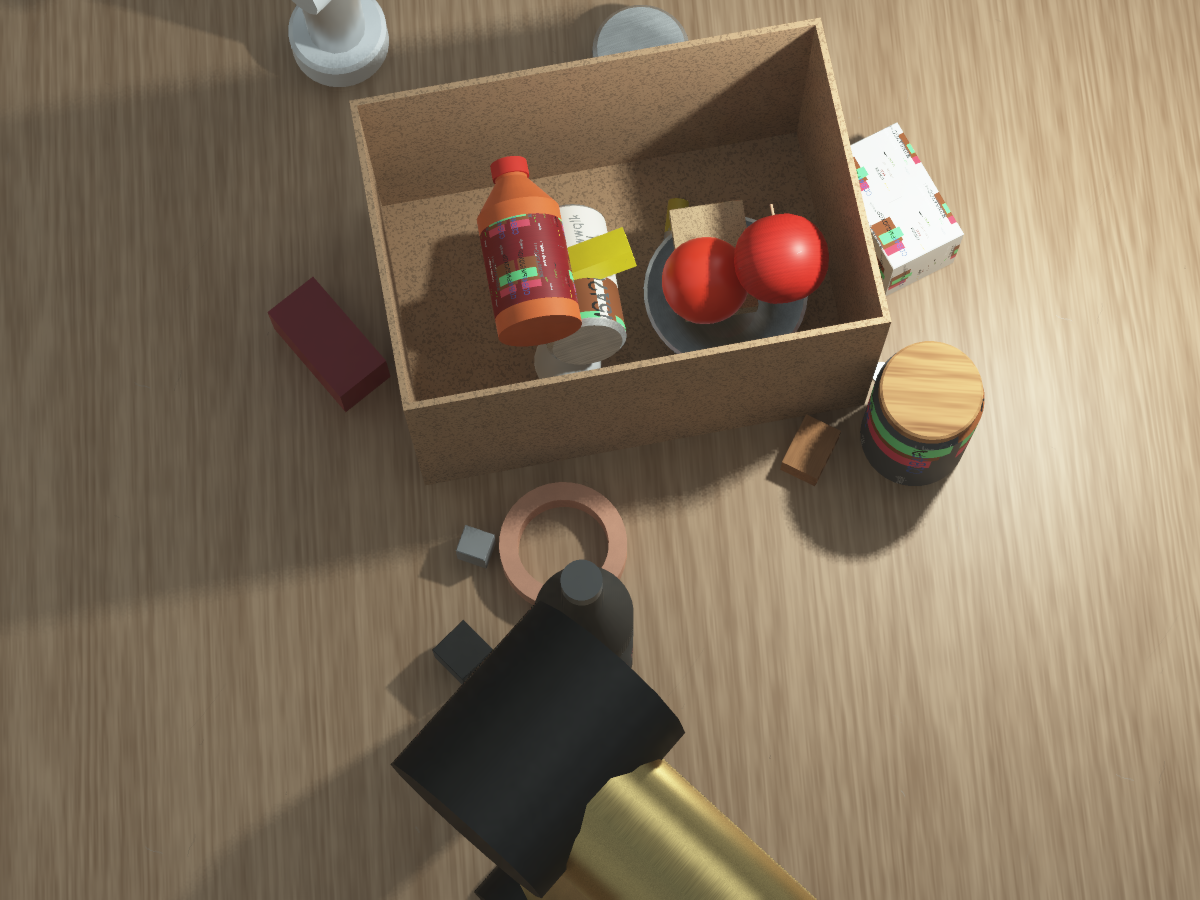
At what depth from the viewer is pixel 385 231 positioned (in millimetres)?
2135

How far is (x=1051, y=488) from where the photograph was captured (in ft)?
6.907

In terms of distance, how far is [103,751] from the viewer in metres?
2.050

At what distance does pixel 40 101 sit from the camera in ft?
7.244

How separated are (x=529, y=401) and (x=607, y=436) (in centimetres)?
15.1

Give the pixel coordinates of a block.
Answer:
(329,344)

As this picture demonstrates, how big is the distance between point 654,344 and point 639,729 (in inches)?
34.26

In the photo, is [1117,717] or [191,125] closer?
[1117,717]

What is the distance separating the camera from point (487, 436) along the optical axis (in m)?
2.006

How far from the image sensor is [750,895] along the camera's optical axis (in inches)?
51.57

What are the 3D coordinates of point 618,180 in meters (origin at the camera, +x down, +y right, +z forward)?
(-0.236, 0.016, 2.181)

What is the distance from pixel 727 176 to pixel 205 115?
46.4 cm

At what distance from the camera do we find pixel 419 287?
2155 mm

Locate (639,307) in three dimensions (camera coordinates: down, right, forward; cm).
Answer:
(-12.3, 3.4, 214.9)

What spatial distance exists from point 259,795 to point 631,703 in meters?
0.813

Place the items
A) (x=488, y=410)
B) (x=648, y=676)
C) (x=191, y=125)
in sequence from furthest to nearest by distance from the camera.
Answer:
1. (x=191, y=125)
2. (x=648, y=676)
3. (x=488, y=410)

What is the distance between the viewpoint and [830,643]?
6.793 ft
